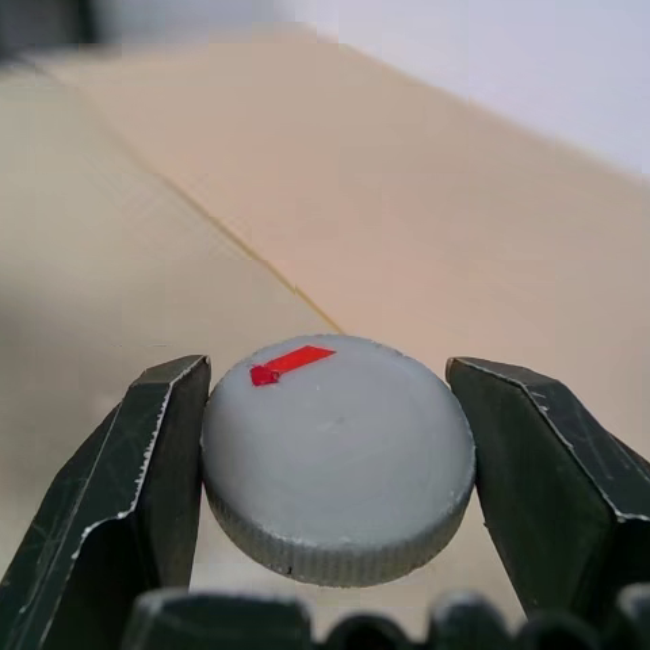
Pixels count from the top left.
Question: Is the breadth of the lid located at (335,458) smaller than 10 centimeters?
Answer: Yep

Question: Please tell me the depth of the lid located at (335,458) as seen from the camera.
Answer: Around 0.08 meters

